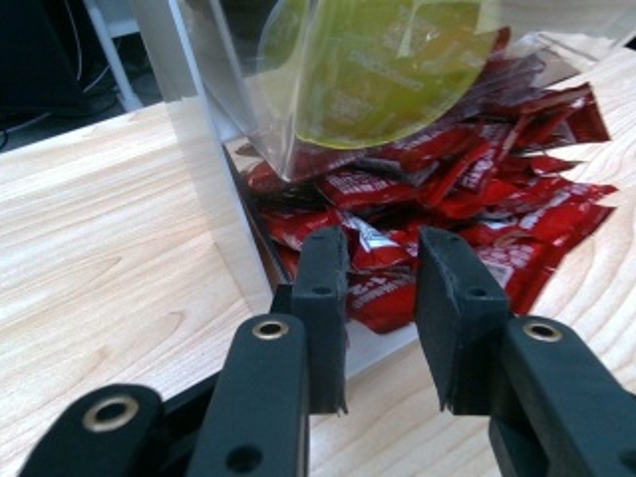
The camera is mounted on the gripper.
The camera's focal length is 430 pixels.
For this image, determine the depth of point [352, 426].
Approximately 195mm.

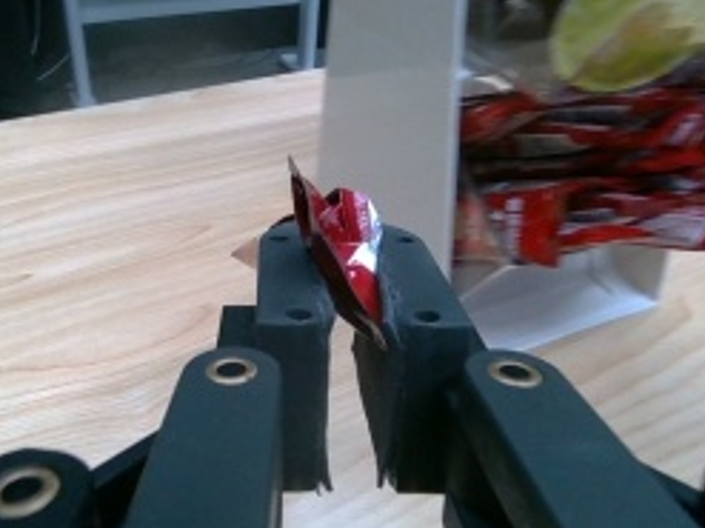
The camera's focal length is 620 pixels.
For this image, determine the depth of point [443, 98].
Approximately 225mm.

